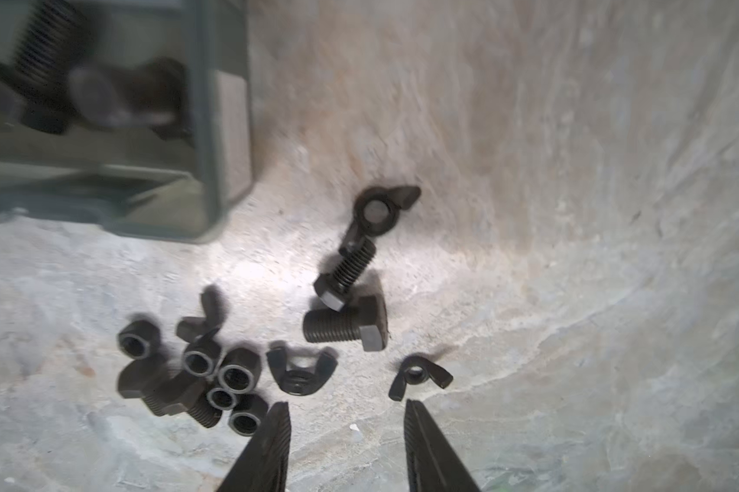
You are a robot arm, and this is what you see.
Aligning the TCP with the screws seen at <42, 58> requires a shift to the left.
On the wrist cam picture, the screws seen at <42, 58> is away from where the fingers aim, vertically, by 9.9cm up.
